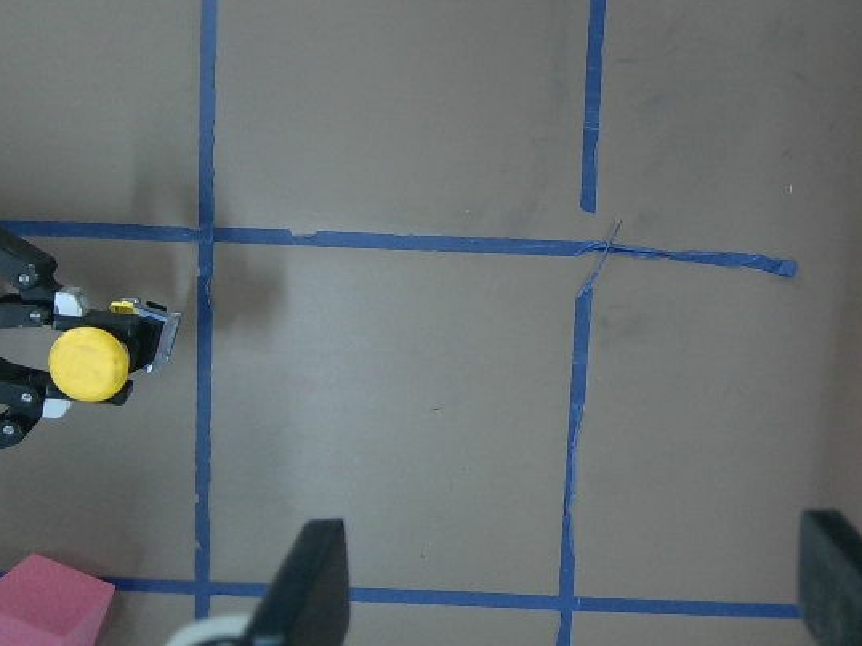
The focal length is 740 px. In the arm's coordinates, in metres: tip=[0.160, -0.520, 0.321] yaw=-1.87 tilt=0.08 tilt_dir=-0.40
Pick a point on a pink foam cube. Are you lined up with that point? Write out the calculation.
Pink foam cube: pixel (52, 605)
Going straight down, the gripper lands at: (532, 340)
Error right in the picture ~ -0.301 m
Error up in the picture ~ -0.154 m
Picture right, in the arm's axes = (cos(yaw), sin(yaw)) = (cos(-1.87), sin(-1.87)) = (-0.295, -0.956)
Picture up, in the arm's axes = (-sin(yaw), cos(yaw)) = (0.956, -0.295)
Move = error right * picture right + error up * picture up = -0.301 * (-0.295, -0.956) + (-0.154) * (0.956, -0.295) = (-0.058, 0.333) m
Target = tip + move = (0.160, -0.520) + (-0.058, 0.333) = (0.102, -0.187) m
Length of the move = sqrt((-0.058)**2 + 0.333**2) = 0.338 m
Lined up (within 0.02 m)? 0.338 >= 0.02, so no
